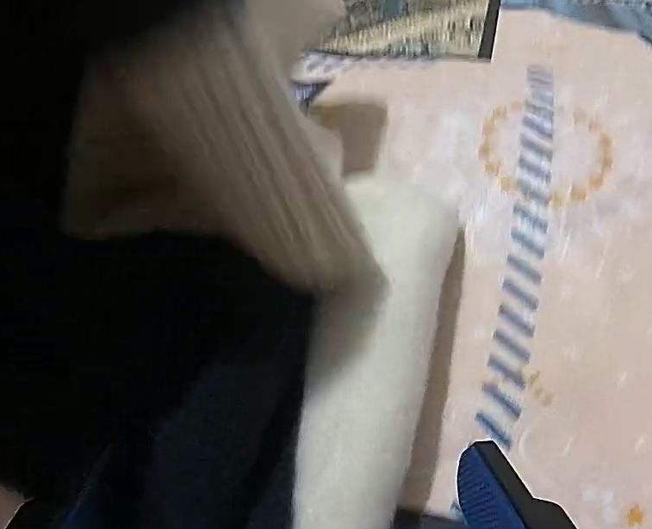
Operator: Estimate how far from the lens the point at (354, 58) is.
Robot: About 276 millimeters from the camera.
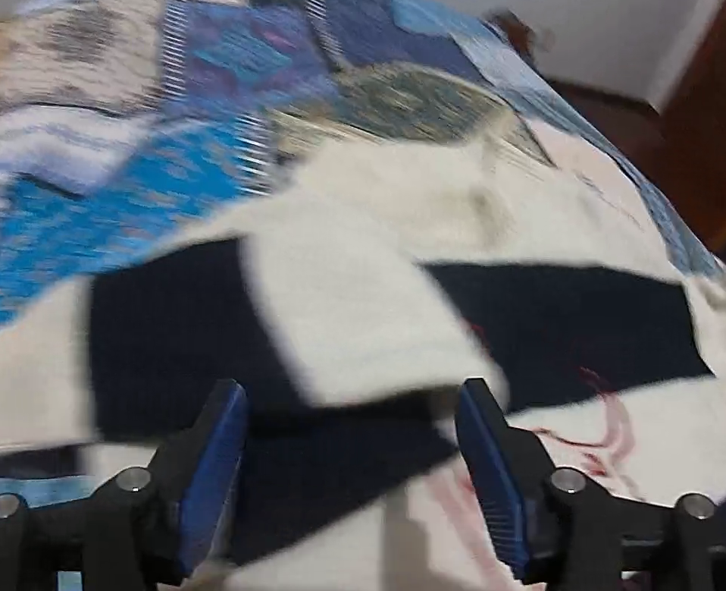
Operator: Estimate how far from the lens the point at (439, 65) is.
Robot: About 555 millimeters from the camera.
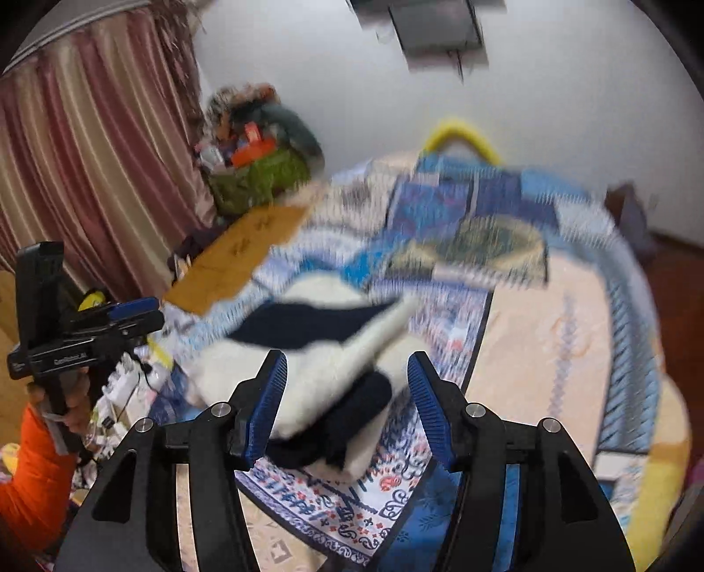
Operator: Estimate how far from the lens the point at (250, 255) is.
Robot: About 747 millimeters from the camera.
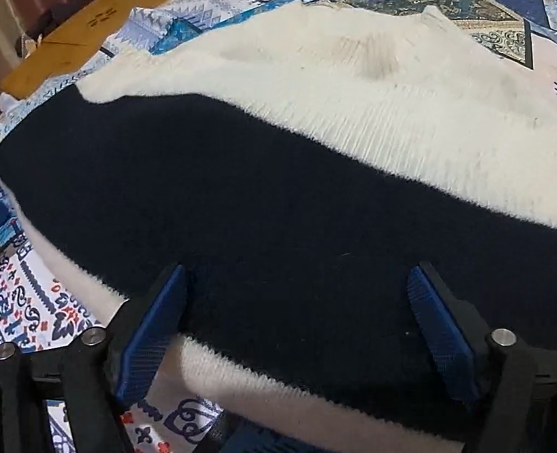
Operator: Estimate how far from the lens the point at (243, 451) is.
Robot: About 100 millimeters from the camera.
